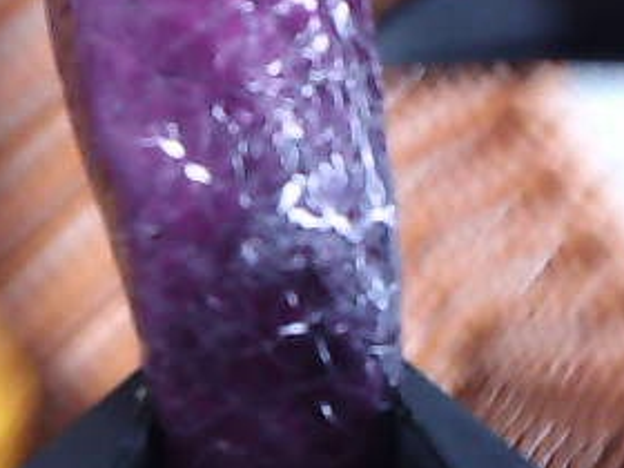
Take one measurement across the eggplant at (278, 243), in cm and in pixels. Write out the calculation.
Actual size ≈ 3.1 cm
Edges: (123, 274), (392, 221)
Apparent size = sqrt((392 - 123)^2 + (274 - 221)^2) = 274 px
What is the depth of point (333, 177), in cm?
10.9
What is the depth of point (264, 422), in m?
0.116
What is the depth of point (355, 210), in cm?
11.1
